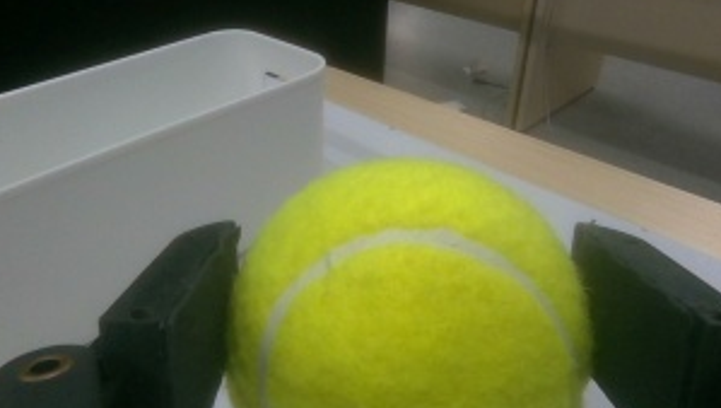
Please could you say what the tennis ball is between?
The tennis ball is between the two dark fingers of the gripper.
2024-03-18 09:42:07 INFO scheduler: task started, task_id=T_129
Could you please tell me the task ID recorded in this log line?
T_129
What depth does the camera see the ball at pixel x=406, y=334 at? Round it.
0.07 m
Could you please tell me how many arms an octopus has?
Eight arms.
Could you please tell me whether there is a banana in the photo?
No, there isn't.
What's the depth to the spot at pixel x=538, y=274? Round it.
0.08 m
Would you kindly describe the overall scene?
A bright yellow-green tennis ball sits between two dark gripper fingers in the foreground. A white open container stands to the left on a pale surface with a light wood edge. The background is dim, with a grey floor and a wooden structure.
